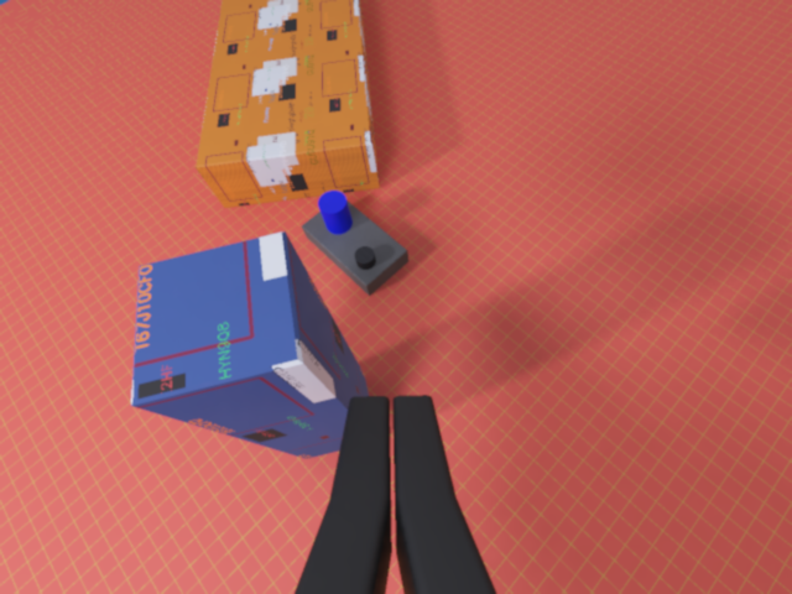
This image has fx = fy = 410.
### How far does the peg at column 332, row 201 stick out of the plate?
0.020 m

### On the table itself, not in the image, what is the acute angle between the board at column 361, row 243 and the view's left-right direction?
46°

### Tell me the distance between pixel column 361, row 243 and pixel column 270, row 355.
0.163 m

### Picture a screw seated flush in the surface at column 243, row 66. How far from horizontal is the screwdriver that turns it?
90°

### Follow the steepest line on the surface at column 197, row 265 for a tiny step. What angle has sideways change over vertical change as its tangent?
90°

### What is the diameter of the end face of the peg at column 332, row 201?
0.016 m

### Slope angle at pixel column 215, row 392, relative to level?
90°

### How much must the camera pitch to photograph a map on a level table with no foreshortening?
26°

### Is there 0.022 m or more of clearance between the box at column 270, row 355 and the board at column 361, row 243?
Yes

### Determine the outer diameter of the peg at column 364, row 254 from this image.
0.011 m

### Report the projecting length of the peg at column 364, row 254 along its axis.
0.007 m

